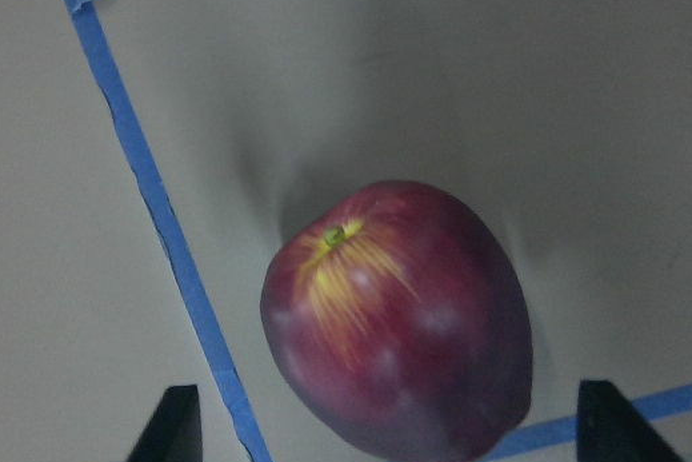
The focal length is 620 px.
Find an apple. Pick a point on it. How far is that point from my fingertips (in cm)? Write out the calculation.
Where the fingertips would meet: at (384, 396), depth ~ 16.0 cm
Apple: at (403, 322), depth ~ 16.5 cm
Forward = object depth - fingertip depth = 16.5 - 16.0 = 0.5 cm
Right of the fingertips ~ 0.5 cm
Down from the fingertips ~ -1.8 cm
Straight-line distance = sqrt(forward**2 + right**2 + down**2) = sqrt(0.5**2 + 0.5**2 + (-1.8)**2) = 1.9 cm
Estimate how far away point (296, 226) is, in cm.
22.6
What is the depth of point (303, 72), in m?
0.217
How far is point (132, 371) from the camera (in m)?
0.241
